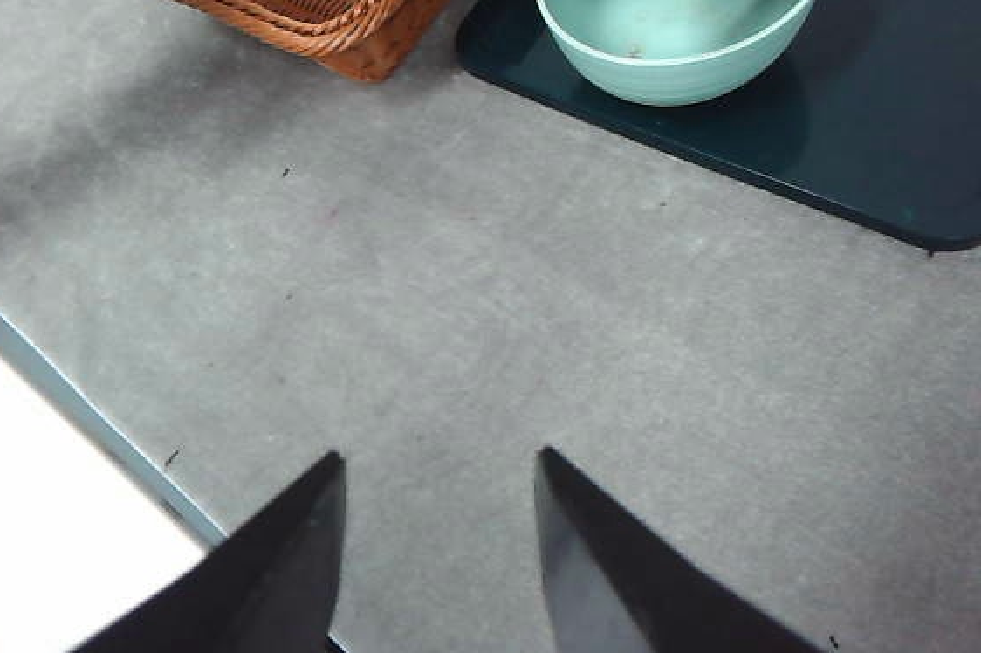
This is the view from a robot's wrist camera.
Operator: For someone behind the camera facing the same way, is the bowl located at (676, 32) on their left-hand side?
Robot: no
Operator: Tapping the dark tray located at (859, 128) on its right edge sends it which way, away from the centre or toward the centre of the image?
Robot: toward the centre
Operator: Does a rightward nudge carry the bowl located at (676, 32) away from the centre or toward the centre of the image?
Robot: away from the centre
